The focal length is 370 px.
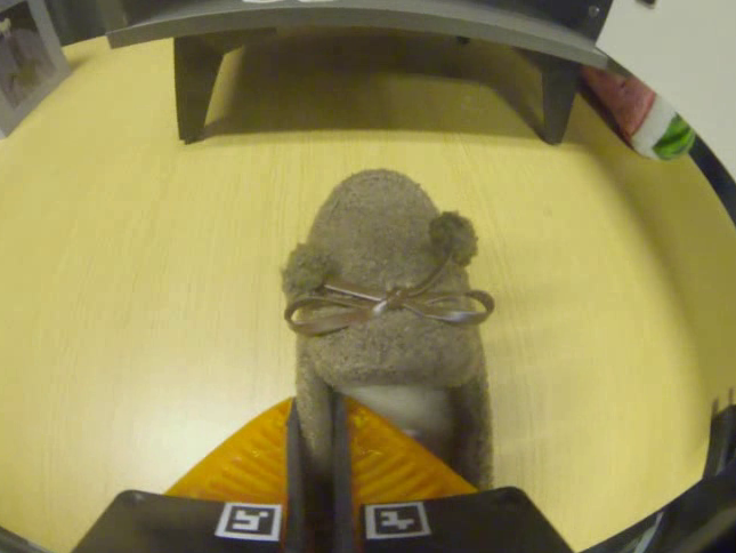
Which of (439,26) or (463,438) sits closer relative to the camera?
(463,438)

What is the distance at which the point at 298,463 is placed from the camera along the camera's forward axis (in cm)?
9.6

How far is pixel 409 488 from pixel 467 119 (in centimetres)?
30.9

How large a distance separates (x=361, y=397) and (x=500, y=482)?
0.117m

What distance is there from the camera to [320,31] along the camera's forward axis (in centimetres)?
35.5

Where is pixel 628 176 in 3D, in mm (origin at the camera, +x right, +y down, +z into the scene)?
(257, -105, 288)

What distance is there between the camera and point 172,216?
223 mm

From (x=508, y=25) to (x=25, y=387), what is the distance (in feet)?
1.407

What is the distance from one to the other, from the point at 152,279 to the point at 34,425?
14.5 centimetres

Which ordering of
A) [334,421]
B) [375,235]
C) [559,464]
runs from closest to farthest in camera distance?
[334,421] → [375,235] → [559,464]

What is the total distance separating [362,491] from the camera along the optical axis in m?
0.084

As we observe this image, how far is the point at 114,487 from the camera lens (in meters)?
0.143

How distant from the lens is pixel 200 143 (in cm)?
25.4

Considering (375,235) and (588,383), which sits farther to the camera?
(588,383)

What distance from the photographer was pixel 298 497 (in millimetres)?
79

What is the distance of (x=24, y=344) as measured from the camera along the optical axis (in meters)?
0.169

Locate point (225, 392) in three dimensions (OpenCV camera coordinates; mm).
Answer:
(-73, 71, 179)

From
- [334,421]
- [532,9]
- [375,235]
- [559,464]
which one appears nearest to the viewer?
[334,421]

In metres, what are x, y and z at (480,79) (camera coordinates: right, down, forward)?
(0.125, -0.231, 0.327)

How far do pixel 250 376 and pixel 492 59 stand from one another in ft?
1.459

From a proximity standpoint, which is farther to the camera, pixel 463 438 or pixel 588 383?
pixel 588 383

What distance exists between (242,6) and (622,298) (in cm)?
33.3

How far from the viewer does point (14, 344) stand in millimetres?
168
